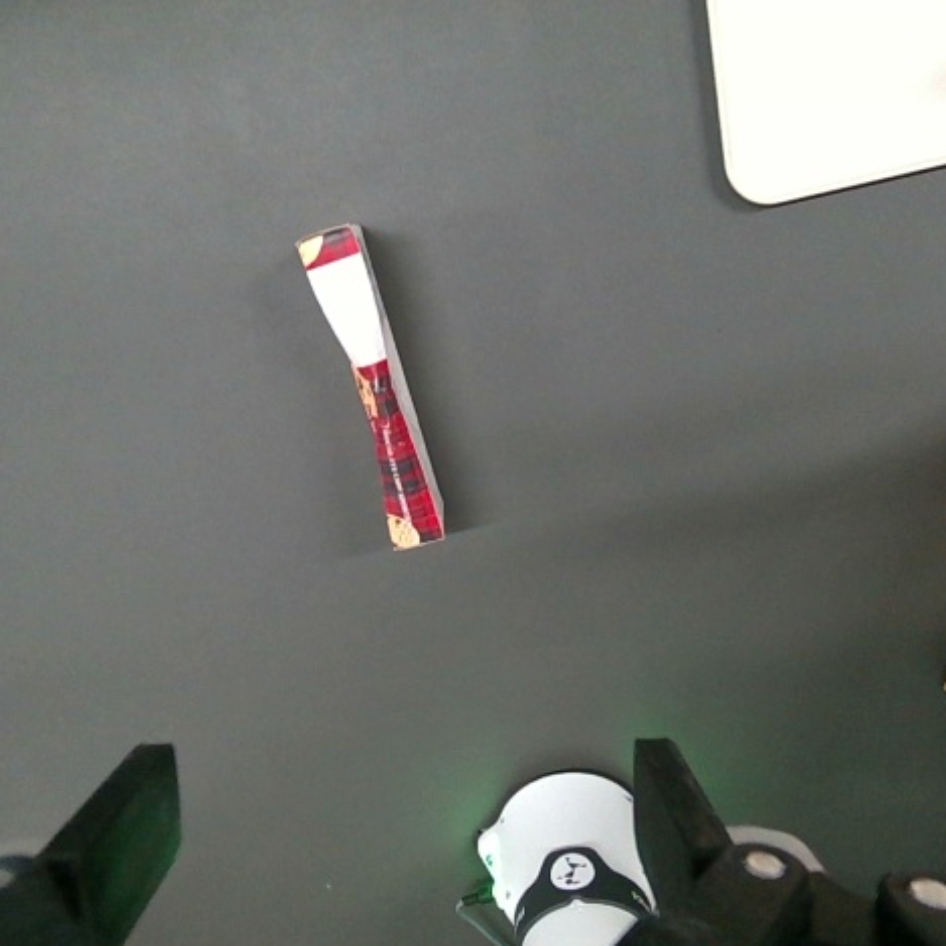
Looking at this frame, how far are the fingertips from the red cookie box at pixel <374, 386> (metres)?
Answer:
~0.420 m.
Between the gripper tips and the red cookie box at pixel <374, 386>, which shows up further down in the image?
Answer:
The gripper tips.
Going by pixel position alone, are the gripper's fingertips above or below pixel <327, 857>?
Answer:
Above.
